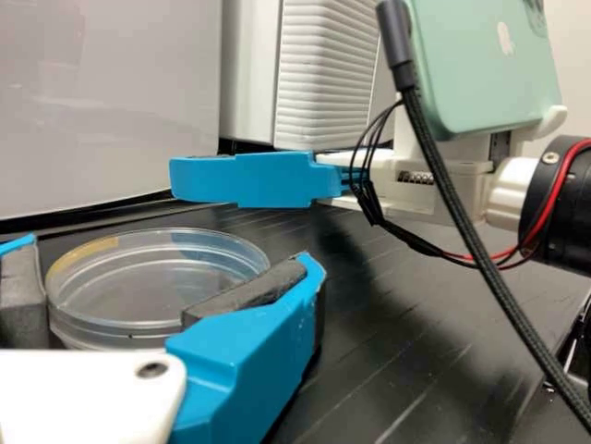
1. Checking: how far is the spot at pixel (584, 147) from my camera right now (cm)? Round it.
14
